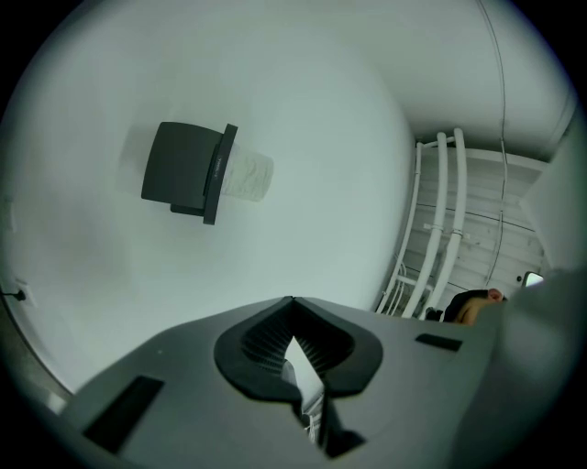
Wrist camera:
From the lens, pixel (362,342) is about 4.8 centimetres away.
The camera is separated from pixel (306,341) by 8.8 centimetres.
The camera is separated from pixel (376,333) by 5.2 centimetres.
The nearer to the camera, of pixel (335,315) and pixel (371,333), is pixel (371,333).
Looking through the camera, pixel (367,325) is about 6.0 centimetres away.
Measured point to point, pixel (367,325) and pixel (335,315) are 2.0 centimetres apart.
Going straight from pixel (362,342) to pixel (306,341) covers 5.5 centimetres.
